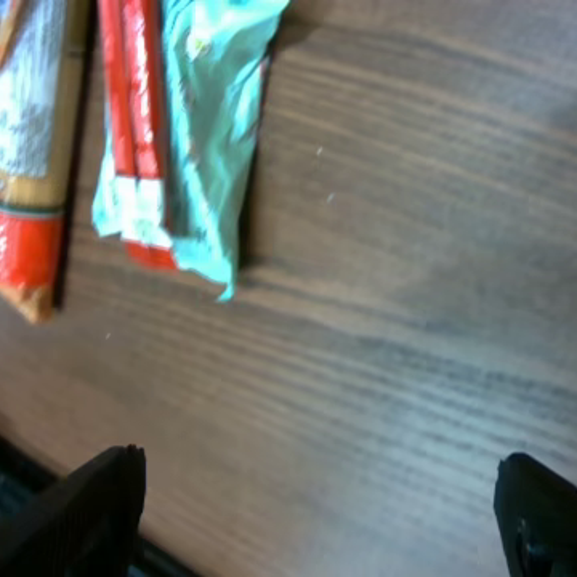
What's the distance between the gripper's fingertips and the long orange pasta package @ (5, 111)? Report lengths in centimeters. ~21.7cm
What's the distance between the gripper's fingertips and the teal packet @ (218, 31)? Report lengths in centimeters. ~13.9cm
